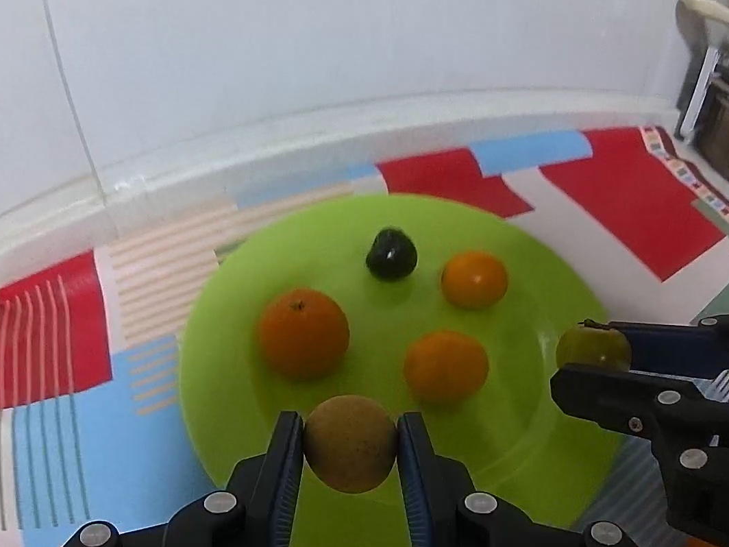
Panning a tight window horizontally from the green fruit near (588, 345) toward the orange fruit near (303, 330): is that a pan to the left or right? left
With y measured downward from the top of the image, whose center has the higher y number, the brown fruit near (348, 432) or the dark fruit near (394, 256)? the brown fruit
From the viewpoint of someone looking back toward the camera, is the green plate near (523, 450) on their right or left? left
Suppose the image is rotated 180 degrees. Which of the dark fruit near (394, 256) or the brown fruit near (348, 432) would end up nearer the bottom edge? the dark fruit
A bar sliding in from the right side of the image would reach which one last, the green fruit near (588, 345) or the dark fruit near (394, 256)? the dark fruit
